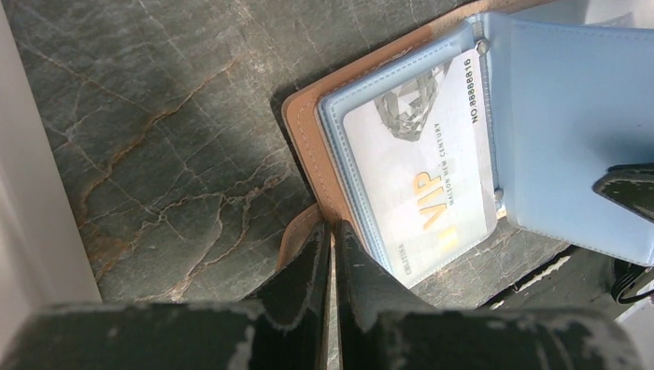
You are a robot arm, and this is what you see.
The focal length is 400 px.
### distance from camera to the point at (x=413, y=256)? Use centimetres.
16.5 cm

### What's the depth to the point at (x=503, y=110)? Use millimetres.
150 mm

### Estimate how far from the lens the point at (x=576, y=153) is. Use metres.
0.139 m

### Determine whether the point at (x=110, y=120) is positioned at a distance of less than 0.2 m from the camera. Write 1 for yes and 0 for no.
1

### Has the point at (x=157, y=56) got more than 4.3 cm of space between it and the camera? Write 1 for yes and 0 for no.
1

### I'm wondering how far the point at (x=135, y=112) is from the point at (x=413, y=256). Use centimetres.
11.4 cm

